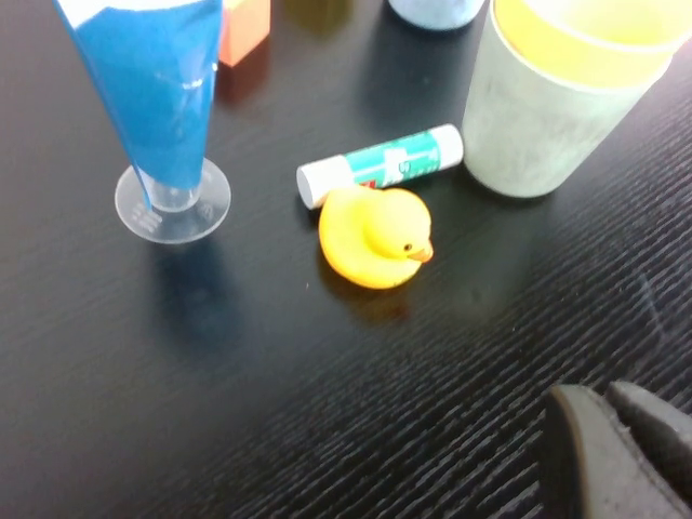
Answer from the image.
Checking: how far is the rubber duck near (377, 237) from my camera right now? Measure in centimeters. Answer in a sentence.

I'd estimate 27.3 cm.

Say the depth of the spot at (587, 341). Measure in centimeters. Tell me briefly.

Maybe 29.6 cm.

Depth of the spot at (182, 327) from the viewer? Measure in centimeters. Tell me briefly.

Looks like 27.3 cm.

how far between the rubber duck near (377, 237) and the spot at (587, 341)
Measure in centimeters. Tell me briefly.

About 10.8 cm.

Estimate the camera's range to the spot at (623, 144). Measure in centimeters. Tell me briefly.

Close to 37.0 cm.

Quick one: depth of the spot at (523, 389)? Measure in centimeters. Tell me briefly.

About 27.8 cm from the camera.

Between the spot at (146, 372) and the spot at (496, 231), how much farther out is the latter? Measure in centimeters. Answer in a sentence.

The gap is 6.3 cm.

